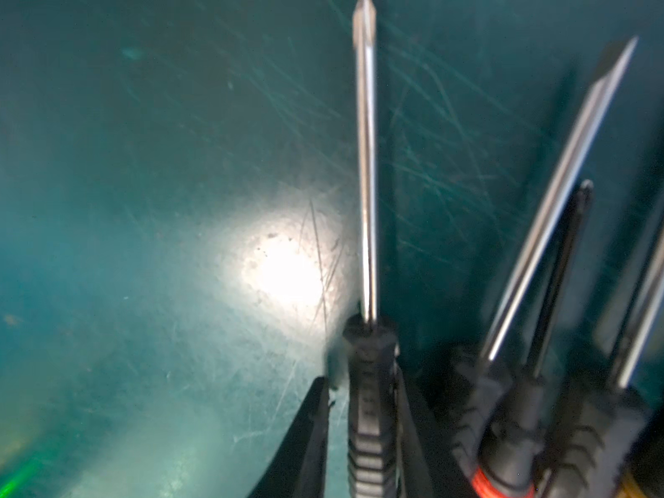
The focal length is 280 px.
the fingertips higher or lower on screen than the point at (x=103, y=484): higher
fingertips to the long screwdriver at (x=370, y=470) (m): 0.016
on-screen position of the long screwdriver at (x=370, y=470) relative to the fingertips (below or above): below
